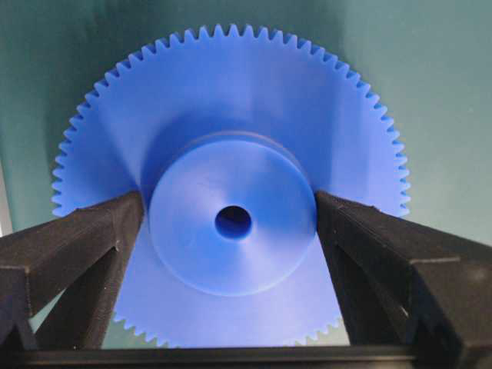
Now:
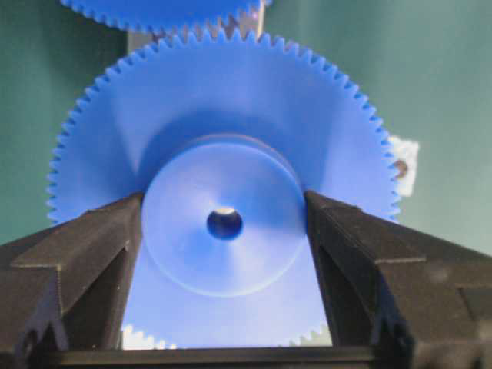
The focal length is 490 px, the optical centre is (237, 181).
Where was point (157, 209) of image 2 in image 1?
moved
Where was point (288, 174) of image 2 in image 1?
moved
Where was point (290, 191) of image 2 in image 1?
moved
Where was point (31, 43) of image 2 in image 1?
out of view
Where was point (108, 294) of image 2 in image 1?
on the gripper
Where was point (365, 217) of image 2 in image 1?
on the gripper
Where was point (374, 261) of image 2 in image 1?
on the gripper
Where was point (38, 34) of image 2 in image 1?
out of view
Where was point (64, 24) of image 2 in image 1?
out of view
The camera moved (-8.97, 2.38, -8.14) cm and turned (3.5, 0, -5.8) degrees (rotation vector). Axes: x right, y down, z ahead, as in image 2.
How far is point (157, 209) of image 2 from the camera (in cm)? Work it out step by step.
In image 1: it moved, so can't triangulate
Estimated depth ≈ 15.8 cm
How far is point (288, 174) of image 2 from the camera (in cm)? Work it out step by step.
In image 1: it moved, so can't triangulate
Estimated depth ≈ 15.6 cm
